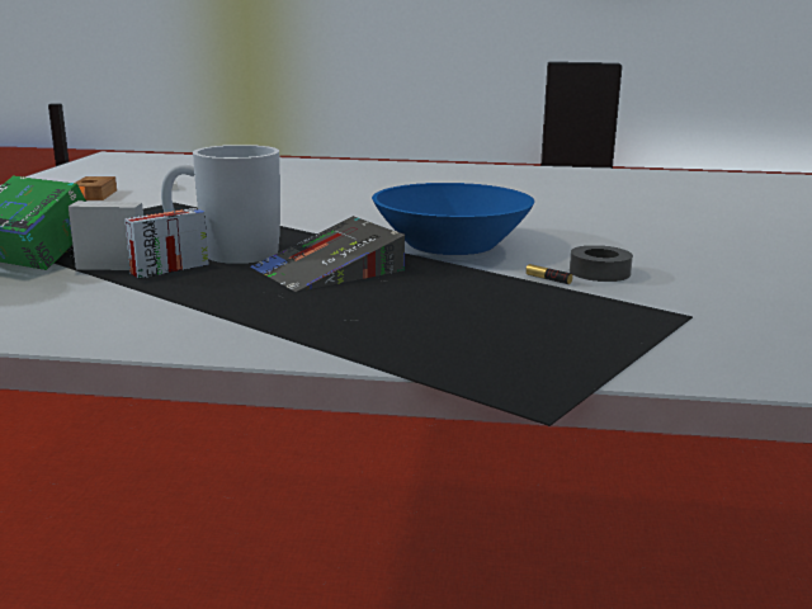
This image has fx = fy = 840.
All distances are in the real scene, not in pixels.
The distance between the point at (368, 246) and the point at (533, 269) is 153mm.
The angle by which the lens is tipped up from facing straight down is 71°.
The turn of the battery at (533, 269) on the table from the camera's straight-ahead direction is 50°.
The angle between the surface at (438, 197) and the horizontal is 54°.
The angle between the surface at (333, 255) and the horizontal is 17°.
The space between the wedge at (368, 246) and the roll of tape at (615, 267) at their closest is 156mm.
